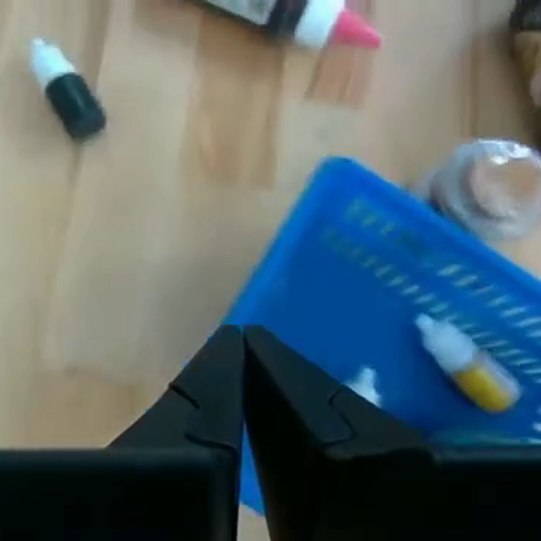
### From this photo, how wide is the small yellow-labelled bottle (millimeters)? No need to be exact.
Roughly 17mm.

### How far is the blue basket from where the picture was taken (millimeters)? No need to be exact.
The blue basket sits about 207mm away.

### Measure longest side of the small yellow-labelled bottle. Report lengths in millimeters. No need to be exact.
I make the small yellow-labelled bottle about 51mm.

